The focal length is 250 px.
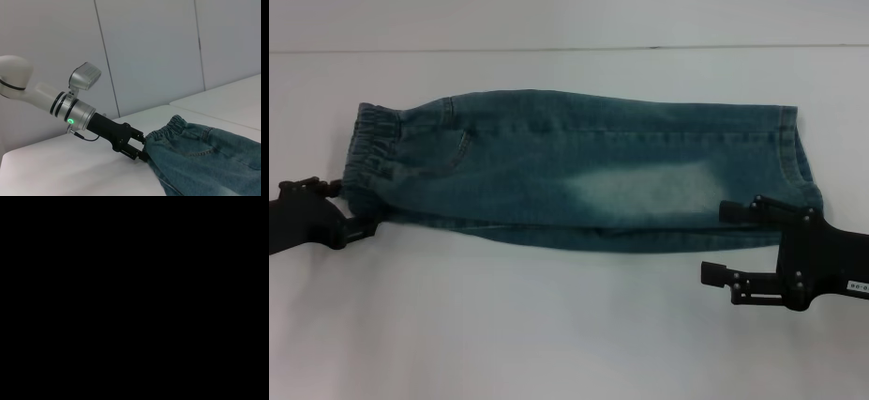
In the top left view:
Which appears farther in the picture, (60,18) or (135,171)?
(60,18)

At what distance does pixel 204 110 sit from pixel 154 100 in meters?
0.210

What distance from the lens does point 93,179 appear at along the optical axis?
1.664ft

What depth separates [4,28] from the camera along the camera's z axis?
713 millimetres

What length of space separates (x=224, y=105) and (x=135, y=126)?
0.981 feet

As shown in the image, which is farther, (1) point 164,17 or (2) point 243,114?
(1) point 164,17

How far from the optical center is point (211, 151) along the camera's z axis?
518mm

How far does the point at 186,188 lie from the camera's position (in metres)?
0.423

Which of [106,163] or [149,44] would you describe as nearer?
[106,163]

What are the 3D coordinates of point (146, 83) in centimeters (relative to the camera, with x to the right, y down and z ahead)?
(4.8, -5.6, 91.7)

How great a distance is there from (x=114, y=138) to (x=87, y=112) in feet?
0.258

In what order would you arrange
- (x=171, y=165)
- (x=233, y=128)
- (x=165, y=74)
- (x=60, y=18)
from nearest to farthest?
(x=171, y=165), (x=233, y=128), (x=60, y=18), (x=165, y=74)

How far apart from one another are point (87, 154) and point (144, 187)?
23.3 centimetres

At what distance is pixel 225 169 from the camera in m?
0.456

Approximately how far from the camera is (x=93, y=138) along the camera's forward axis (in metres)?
0.742

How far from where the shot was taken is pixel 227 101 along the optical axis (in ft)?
2.774

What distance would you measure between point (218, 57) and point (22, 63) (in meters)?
0.781

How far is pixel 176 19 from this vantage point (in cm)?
90.5

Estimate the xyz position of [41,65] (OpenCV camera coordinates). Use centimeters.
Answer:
(-28.6, -10.1, 77.1)

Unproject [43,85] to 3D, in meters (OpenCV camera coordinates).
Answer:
(-0.180, -0.025, 0.499)

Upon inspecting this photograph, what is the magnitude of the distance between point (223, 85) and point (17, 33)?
0.807 meters

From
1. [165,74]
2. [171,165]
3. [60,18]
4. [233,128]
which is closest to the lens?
[171,165]

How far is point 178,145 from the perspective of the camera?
0.564 meters
